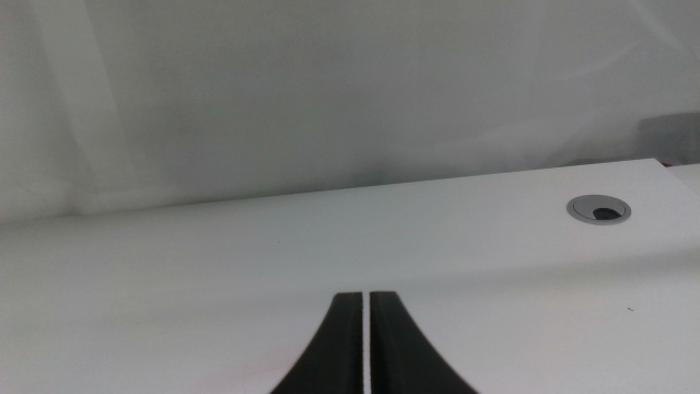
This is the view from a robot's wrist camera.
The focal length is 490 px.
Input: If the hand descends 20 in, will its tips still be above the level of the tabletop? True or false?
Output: False.
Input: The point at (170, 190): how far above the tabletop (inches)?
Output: Approximately 0.7 in.
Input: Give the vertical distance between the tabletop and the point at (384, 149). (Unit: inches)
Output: Approximately 1.4 in.
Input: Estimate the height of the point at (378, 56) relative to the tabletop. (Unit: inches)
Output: Approximately 5.7 in.
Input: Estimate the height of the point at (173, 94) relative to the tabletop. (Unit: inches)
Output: Approximately 5.2 in.
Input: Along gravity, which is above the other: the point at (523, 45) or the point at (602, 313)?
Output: The point at (523, 45).
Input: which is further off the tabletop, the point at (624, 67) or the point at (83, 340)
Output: The point at (624, 67).
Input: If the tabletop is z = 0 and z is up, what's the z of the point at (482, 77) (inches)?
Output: Approximately 4.1 in.
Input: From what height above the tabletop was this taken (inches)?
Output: Approximately 10.3 in.
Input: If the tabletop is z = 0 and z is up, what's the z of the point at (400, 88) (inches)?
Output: Approximately 4.2 in.
